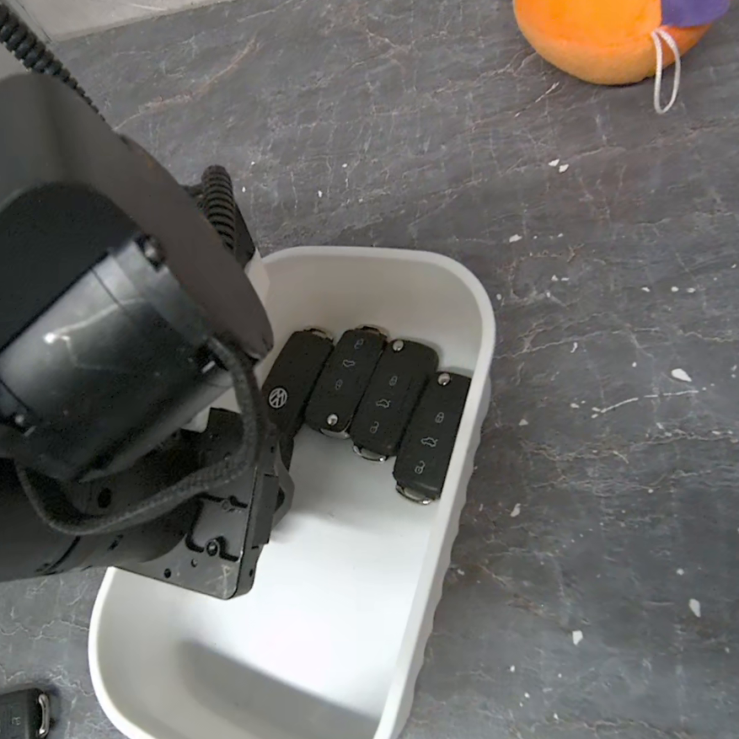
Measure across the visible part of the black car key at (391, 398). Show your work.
Real size ≈ 6.7 cm
Endpoints: (363, 456), (418, 343)
Size in pixels = sqrt((418 - 363)^2 + (456 - 343)^2) = 126 px
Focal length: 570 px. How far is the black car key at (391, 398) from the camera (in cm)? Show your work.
Distance = focal length * real size / size in pixels = 570 * 6.7 / 126 = 30.3 cm
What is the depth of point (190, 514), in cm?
21.4
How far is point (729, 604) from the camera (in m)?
0.24
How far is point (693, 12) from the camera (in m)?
0.28
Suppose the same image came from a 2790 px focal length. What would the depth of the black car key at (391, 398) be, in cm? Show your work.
Distance = focal length * real size / size in pixels = 2790 * 6.7 / 126 = 148.4 cm
